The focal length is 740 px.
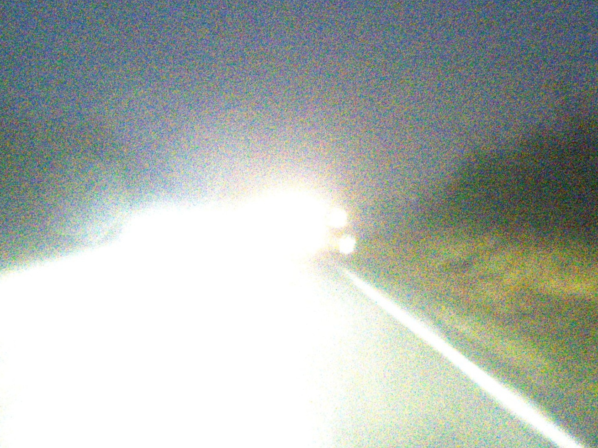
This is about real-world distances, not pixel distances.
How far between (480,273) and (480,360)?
1439 centimetres

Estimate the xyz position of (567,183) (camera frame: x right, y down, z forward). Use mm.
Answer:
(7556, -1098, 20652)

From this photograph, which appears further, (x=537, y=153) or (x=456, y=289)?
(x=537, y=153)

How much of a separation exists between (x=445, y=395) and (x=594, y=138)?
17012 millimetres

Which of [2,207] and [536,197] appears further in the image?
[2,207]

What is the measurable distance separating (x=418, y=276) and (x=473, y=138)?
585 cm

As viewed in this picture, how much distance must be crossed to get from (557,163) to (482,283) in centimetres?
523

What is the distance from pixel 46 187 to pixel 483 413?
99.2 ft

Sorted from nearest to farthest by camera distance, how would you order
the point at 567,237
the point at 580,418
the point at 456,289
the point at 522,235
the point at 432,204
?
the point at 580,418, the point at 567,237, the point at 456,289, the point at 522,235, the point at 432,204

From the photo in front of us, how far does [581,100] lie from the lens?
2262 cm

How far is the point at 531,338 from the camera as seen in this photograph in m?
11.1

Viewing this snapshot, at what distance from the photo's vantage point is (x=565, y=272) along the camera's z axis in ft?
57.1

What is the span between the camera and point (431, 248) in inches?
1308

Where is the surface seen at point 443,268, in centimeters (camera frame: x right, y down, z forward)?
(536, 159, 2731)

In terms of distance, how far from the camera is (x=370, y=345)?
989 centimetres

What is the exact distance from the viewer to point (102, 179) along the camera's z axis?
139 feet

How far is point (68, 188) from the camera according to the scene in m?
36.3

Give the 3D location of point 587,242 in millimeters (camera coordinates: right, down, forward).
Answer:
(7603, 459, 19304)

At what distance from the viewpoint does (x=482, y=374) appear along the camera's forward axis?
26.4 feet

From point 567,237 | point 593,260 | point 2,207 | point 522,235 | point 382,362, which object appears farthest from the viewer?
point 2,207

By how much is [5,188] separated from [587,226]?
21762mm

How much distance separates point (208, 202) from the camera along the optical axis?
59.4 m
